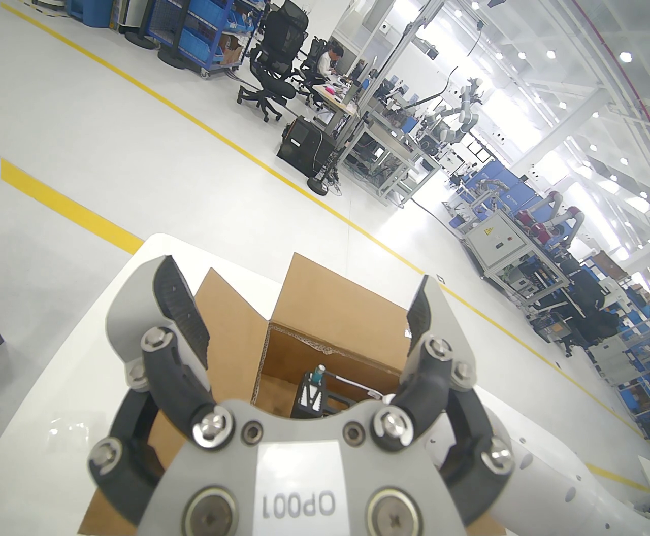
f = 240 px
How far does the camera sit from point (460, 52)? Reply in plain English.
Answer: The range from the camera to point (460, 52) is 5.039 m.
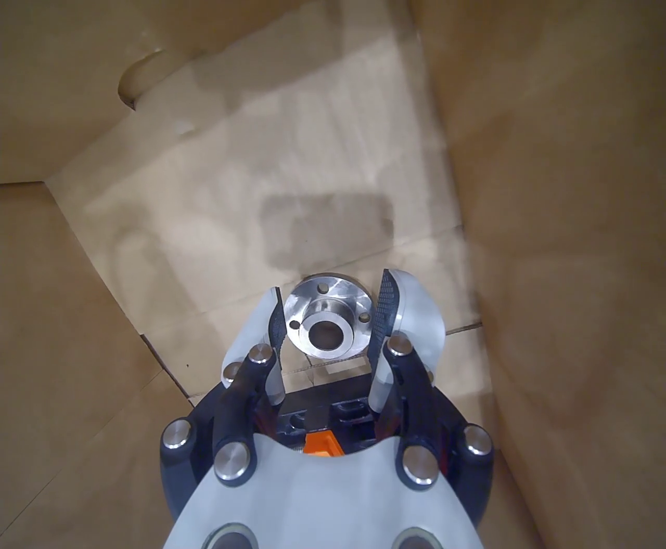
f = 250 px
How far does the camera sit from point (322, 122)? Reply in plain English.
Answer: The range from the camera to point (322, 122) is 0.123 m.
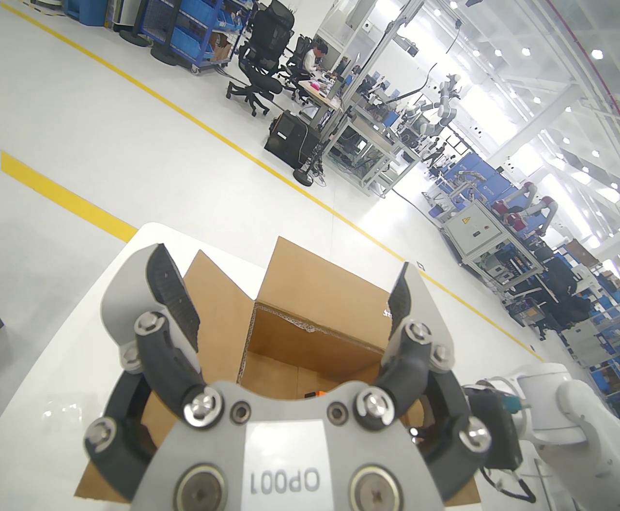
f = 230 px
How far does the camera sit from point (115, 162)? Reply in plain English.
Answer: The range from the camera to point (115, 162) is 1.440 m.
